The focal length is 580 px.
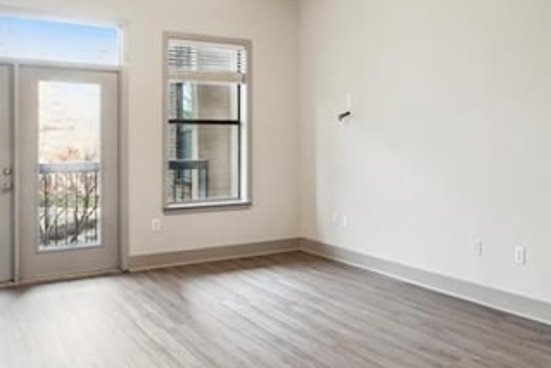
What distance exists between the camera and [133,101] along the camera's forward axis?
6.46 meters

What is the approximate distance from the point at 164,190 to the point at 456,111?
133 inches

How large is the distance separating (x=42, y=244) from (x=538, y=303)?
187 inches

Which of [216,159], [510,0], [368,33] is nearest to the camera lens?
[510,0]

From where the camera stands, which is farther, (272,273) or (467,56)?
(272,273)

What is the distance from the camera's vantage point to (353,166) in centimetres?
635

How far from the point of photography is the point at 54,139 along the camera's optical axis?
245 inches

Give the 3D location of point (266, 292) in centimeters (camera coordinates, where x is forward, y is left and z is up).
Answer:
(534, 6, -98)

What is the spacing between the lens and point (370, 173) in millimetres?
6055

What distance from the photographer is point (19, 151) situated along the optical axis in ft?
19.9

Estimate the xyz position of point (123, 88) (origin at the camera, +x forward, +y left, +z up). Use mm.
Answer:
(6458, 1568, 1014)

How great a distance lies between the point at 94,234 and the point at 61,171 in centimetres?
72

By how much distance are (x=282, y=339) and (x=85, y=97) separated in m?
3.62

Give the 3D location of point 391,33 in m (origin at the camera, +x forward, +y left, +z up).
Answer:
(5.69, -1.17, 1.52)

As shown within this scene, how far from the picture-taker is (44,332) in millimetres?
4464

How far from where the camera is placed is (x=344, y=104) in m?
6.48

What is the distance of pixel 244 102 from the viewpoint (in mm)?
7127

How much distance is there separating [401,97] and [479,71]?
107 cm

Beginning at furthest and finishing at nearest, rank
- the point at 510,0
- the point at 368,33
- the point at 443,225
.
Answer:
1. the point at 368,33
2. the point at 443,225
3. the point at 510,0

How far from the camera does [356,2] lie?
20.3ft

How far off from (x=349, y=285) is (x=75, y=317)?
231 centimetres

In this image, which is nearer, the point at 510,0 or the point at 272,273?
the point at 510,0
